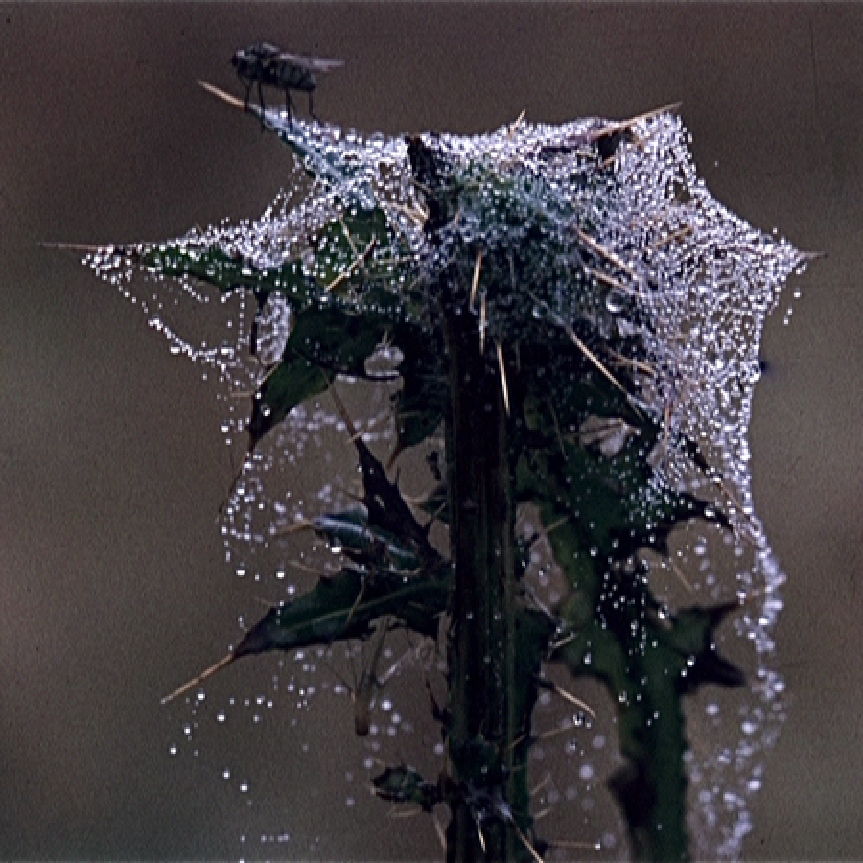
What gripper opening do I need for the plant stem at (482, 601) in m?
approximately 0.004m
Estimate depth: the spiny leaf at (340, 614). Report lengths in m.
approximately 0.144m
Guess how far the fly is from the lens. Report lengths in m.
approximately 0.151m
